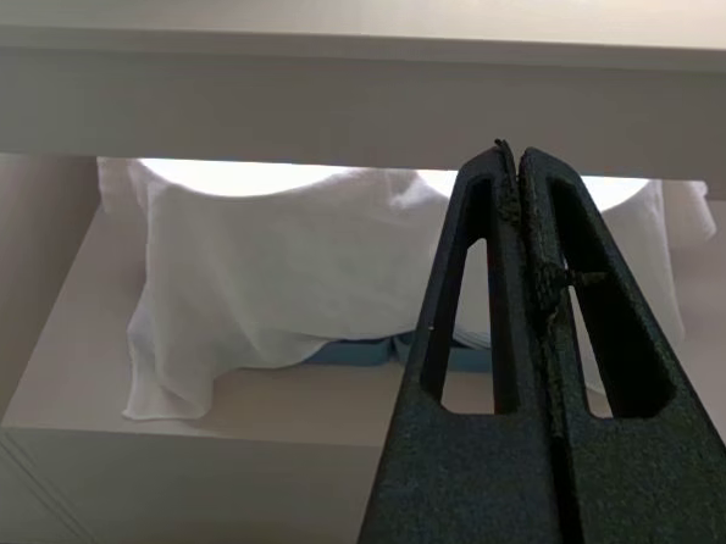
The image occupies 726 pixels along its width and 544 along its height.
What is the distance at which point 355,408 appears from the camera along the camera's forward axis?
2.691 feet

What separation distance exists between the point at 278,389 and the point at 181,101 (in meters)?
0.448

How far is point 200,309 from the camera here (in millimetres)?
779

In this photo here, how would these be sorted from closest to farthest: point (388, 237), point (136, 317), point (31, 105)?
point (31, 105) → point (388, 237) → point (136, 317)

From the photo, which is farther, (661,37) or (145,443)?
(145,443)

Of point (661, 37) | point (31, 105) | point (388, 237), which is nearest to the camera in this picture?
point (661, 37)

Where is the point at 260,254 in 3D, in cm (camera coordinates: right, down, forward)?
(-8.8, -1.7, 72.1)

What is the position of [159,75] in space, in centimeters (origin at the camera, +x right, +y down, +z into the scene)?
(-10.6, -10.4, 42.7)

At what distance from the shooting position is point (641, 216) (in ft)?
2.147

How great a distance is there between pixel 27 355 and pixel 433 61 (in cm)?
64.9

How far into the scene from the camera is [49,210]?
0.898 meters

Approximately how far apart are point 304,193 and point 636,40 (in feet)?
1.179

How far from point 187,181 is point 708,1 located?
0.446 m

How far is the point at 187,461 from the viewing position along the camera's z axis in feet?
2.858

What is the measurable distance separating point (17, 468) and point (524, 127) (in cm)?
74.2

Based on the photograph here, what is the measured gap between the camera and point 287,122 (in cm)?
44.5

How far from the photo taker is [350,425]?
813 mm

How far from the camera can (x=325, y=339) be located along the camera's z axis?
80.5 centimetres

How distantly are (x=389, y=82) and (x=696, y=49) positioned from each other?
15.4cm

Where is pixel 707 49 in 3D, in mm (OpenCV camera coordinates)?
(167, -108, 366)

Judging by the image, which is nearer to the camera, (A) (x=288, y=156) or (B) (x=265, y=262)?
(A) (x=288, y=156)

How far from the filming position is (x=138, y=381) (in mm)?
851

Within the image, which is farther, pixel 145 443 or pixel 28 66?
pixel 145 443
